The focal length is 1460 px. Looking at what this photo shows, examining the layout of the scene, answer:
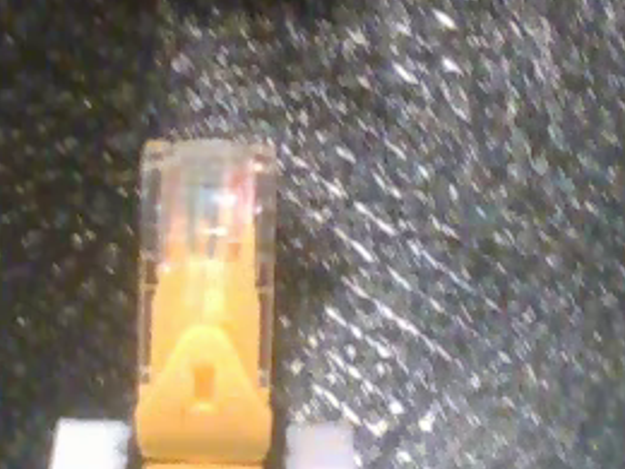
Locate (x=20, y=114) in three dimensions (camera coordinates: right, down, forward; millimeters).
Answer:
(-77, -32, 384)

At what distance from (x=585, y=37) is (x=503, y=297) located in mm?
73

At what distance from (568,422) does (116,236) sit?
0.423 ft

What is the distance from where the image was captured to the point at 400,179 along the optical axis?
0.392 m

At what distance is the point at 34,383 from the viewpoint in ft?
1.266

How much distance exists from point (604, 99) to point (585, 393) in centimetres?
7.8

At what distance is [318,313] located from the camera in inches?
15.40

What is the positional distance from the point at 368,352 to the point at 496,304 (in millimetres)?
36

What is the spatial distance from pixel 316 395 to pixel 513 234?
2.66 inches

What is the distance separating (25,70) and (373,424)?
13.2 cm

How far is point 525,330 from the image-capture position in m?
0.396

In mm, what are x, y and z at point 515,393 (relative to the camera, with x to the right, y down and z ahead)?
(53, 42, 396)

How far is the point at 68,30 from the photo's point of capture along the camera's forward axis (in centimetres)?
38.4

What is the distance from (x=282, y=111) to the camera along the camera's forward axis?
1.275 feet

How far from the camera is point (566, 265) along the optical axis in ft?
1.299

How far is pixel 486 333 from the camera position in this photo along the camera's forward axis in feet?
1.296

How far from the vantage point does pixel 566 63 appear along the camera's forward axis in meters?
0.394

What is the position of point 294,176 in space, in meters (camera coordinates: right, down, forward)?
(-0.005, -0.015, 0.389)
